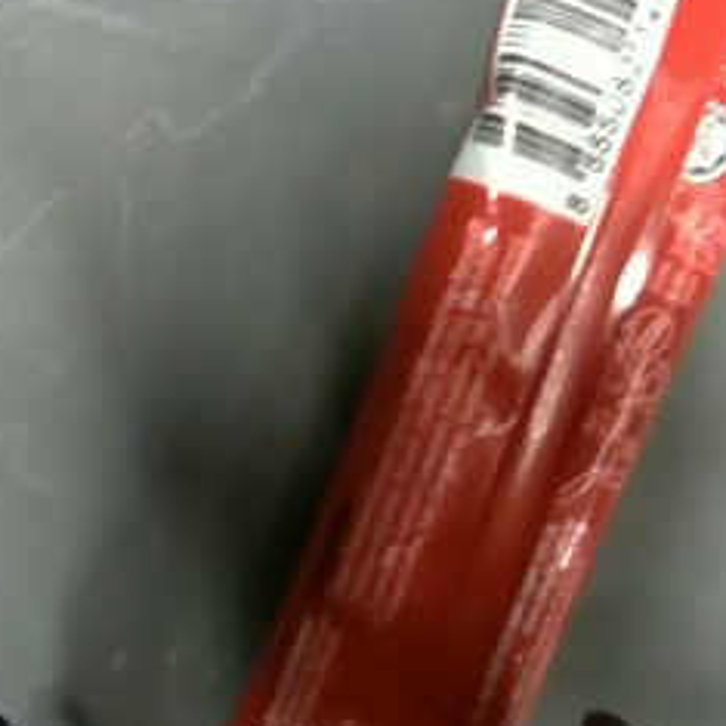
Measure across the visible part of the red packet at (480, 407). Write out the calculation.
Real span ≈ 2.4 cm
Edges: (382, 368), (603, 456)
Span in pixels = √((603 - 382)² + (456 - 368)²) = 238 px
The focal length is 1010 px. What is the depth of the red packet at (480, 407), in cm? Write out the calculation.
Distance from the camera = focal length × real span / span in pixels = 1010 × 2.4 / 238 = 10.2 cm
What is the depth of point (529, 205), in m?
0.10
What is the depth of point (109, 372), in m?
0.11
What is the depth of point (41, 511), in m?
0.11
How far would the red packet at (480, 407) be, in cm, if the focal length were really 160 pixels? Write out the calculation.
Distance from the camera = focal length × real span / span in pixels = 160 × 2.4 / 238 = 1.6 cm
